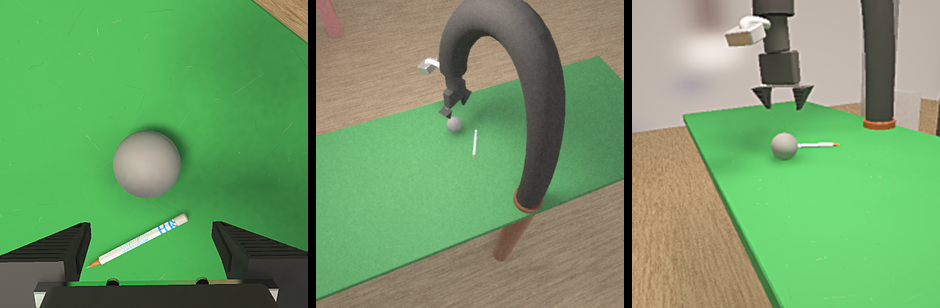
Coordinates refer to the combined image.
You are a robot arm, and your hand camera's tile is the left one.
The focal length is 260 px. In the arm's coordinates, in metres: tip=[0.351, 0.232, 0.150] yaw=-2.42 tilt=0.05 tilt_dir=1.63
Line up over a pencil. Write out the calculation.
Pencil: pixel (140, 240)
Where the gripper would land: (150, 188)
Gap right in the picture ≈ -0.010 m
Gap up in the picture ≈ -0.084 m
Picture right, in the arm's axes = (cos(yaw), sin(yaw)) = (cos(-2.42), sin(-2.42)) = (-0.751, -0.661)
Picture up, in the arm's axes = (-sin(yaw), cos(yaw)) = (0.661, -0.751)
Move = gap right × picture right + gap up × picture up = -0.010 × (-0.751, -0.661) + (-0.084) × (0.661, -0.751) = (-0.048, 0.070) m
Goal = tip + move = (0.351, 0.232) + (-0.048, 0.070) = (0.303, 0.302) m
Distance to move = √((-0.048)² + 0.070²) = 0.085 m
Lined up before the move (within 0.02 m)? 0.085 ≥ 0.02, so no
